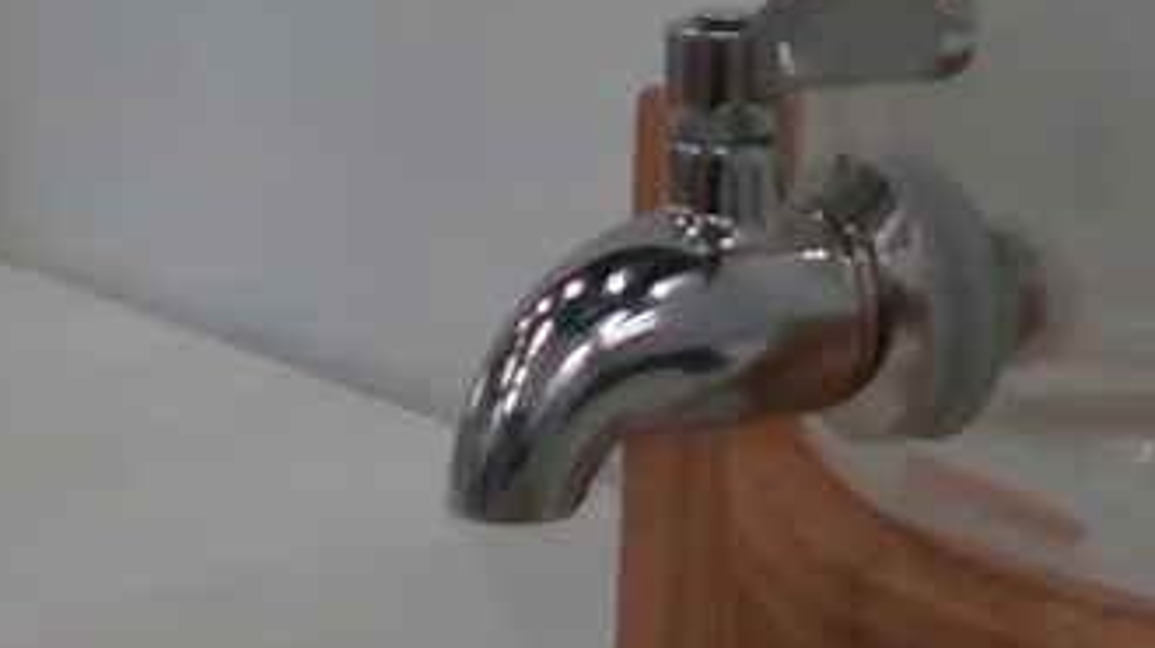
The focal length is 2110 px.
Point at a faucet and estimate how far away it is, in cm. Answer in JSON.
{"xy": [866, 295], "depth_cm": 23.2}
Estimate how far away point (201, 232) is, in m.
0.683
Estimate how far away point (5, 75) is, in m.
0.762
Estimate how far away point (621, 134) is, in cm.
54.2
